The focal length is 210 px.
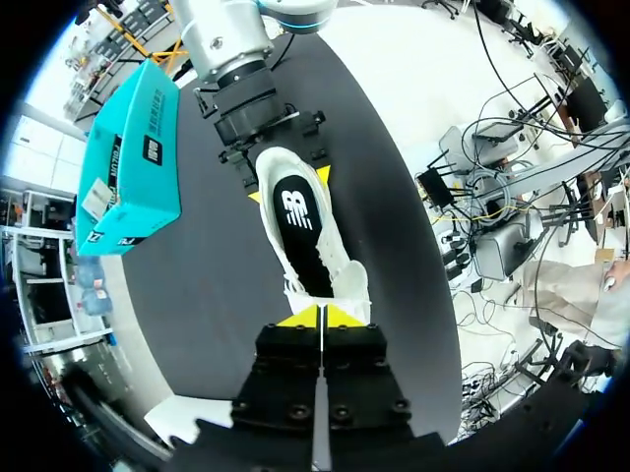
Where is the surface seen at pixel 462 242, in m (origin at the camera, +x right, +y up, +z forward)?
(0.690, -0.065, 0.855)

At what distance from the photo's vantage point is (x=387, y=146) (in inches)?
12.28

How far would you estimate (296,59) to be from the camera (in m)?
0.344

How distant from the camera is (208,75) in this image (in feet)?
0.499

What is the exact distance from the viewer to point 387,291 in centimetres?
29.6

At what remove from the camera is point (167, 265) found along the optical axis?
336 mm

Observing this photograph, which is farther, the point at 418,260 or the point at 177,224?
the point at 177,224

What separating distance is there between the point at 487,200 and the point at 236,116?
44.11 inches

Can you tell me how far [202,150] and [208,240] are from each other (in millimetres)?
183

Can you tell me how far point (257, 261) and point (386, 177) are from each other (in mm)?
243

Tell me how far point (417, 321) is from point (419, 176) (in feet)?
2.744

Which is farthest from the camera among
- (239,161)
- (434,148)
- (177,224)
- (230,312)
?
(434,148)

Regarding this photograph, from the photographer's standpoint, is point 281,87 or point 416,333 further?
point 281,87

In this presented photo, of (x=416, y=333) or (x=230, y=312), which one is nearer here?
(x=416, y=333)

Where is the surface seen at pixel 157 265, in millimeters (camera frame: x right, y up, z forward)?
(-359, -78, 340)

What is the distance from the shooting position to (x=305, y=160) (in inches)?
9.93

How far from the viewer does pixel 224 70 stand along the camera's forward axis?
152 mm

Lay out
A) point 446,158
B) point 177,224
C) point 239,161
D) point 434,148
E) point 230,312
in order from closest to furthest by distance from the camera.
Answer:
point 239,161 < point 230,312 < point 177,224 < point 446,158 < point 434,148

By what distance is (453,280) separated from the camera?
2.808 ft

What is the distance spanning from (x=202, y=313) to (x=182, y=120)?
0.436 metres

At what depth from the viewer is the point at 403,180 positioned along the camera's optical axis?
30.6 centimetres

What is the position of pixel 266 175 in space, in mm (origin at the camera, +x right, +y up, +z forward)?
(-67, 65, 238)

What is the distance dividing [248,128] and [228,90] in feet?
0.220
